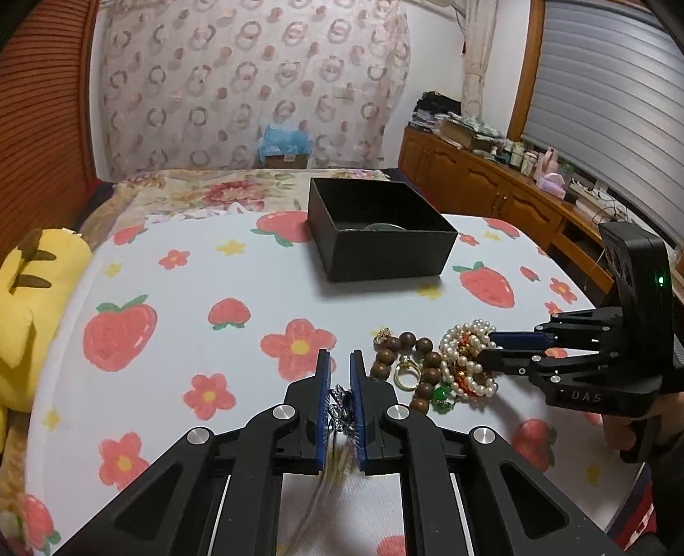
need distance the point at [165, 93] to the strawberry-print counter near [169, 343]
No need to be exact.
~2.1 metres.
Where along the depth axis is the point at [225, 161], counting from the camera? No need to be exact.
~1.8 metres.
Is the strawberry-print counter near [169, 343] further back in the scene than the point at [349, 103]?
No.
Compute the depth of the point at [335, 130] in camera coordinates. No need to be exact.
~1.9 metres.
